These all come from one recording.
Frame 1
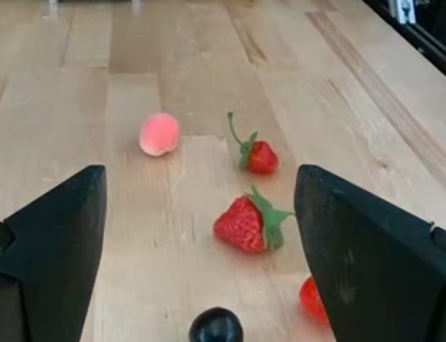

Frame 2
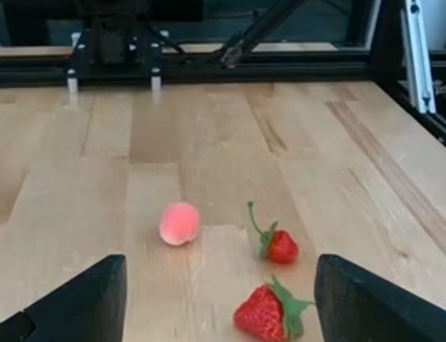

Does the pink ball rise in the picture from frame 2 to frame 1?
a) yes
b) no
a)
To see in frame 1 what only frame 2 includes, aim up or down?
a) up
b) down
a)
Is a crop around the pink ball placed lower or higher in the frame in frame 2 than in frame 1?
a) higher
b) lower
b)
